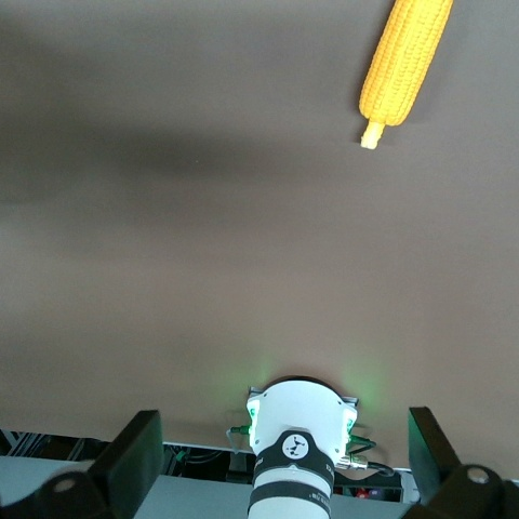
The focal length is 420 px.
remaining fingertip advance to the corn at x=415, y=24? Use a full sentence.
Measured along the approach axis, the fingertips are short of the corn at x=415, y=24 by 21.1 cm.
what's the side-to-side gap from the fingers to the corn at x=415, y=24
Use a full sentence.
With respect to the gripper tips, the lateral displacement of the corn at x=415, y=24 is 9.8 cm right.
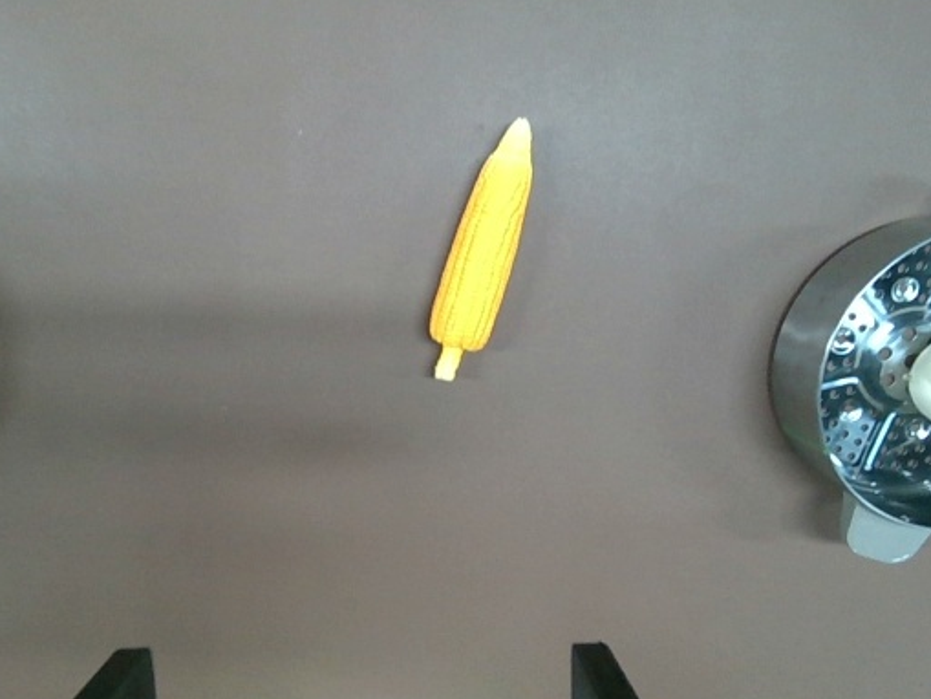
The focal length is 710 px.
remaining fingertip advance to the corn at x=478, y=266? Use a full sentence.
Measured along the approach axis, the fingertips are short of the corn at x=478, y=266 by 39.3 cm.
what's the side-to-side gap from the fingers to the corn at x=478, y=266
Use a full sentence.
With respect to the gripper tips, the lateral displacement of the corn at x=478, y=266 is 6.5 cm right.
